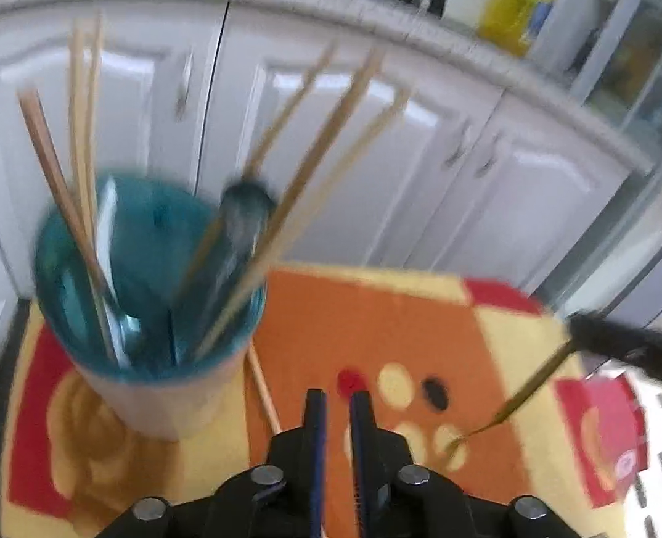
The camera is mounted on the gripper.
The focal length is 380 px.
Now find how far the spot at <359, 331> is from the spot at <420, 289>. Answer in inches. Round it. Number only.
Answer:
4
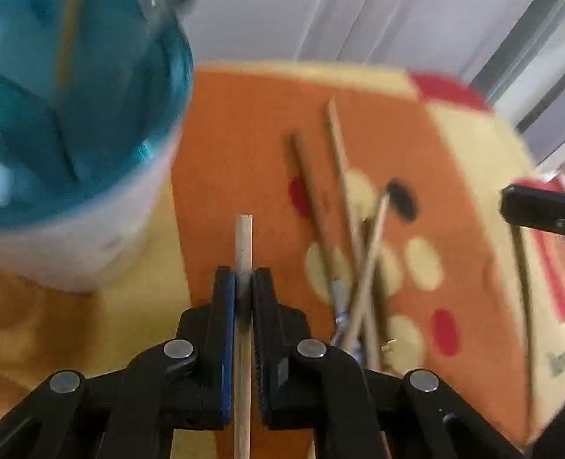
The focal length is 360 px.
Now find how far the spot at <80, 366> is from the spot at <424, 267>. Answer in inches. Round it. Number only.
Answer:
9
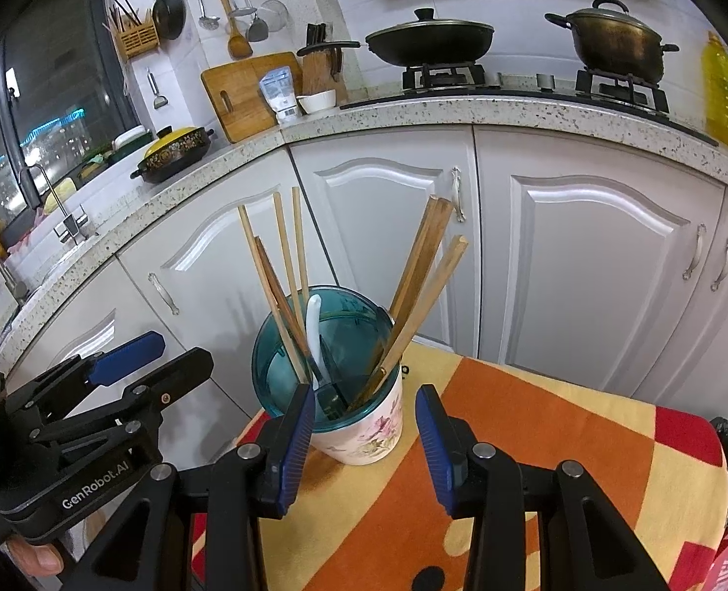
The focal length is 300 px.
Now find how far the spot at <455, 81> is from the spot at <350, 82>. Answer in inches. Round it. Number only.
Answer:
20
